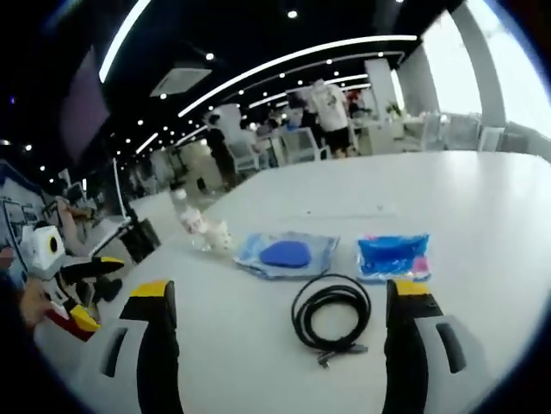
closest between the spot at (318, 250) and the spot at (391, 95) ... the spot at (318, 250)
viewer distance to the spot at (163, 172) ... 459 centimeters
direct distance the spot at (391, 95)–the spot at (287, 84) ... 309 centimeters
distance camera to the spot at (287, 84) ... 469 centimeters
